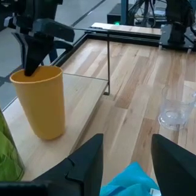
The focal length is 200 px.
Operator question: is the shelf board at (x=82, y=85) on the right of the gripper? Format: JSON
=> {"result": false}
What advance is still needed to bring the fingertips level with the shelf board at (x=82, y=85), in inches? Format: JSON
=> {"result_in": 16.3}
